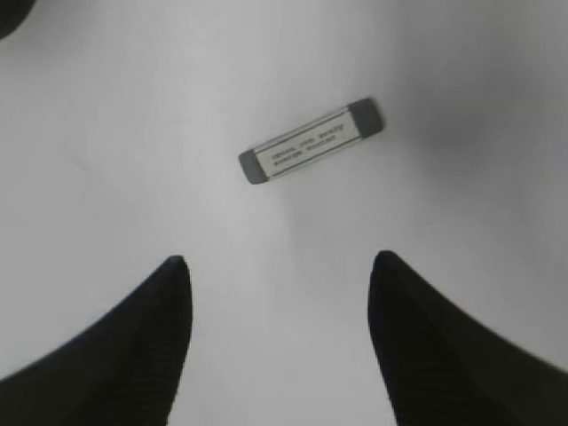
> In the real world, how wide is the eraser @ (312, 141)?
0.015 m
> Need depth of the eraser @ (312, 141) from the camera.
0.180 m
> I'd like the real length of the eraser @ (312, 141), please.
0.063 m
